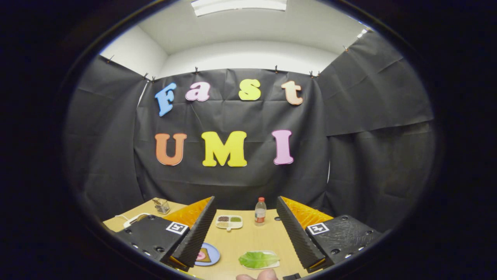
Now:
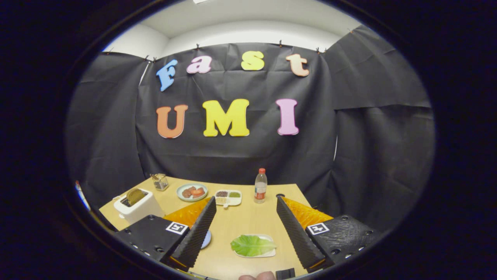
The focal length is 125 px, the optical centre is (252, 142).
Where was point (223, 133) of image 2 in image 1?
[222, 164]
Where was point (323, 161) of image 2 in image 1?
[317, 185]
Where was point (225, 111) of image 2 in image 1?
[223, 143]
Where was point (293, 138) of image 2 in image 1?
[288, 166]
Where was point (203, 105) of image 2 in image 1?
[202, 135]
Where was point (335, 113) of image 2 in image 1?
[328, 139]
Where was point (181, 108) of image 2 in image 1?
[180, 137]
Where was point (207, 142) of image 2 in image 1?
[206, 172]
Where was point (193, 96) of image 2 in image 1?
[192, 125]
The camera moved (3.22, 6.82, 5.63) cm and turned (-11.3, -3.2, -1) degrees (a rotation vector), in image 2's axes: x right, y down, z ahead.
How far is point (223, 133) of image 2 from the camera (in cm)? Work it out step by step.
In image 1: (222, 164)
Lens distortion: small
With the camera's turn undone = (222, 164) rotated by (11.3, 3.2, 1) degrees = (230, 139)
Shift in x = 230 − 223 = 7 px, too small to triangulate
Depth by eye ≈ 90.5 cm
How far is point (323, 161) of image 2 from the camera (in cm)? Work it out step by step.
In image 1: (317, 185)
Lens distortion: too large to triangulate
Depth by eye ≈ 88.9 cm
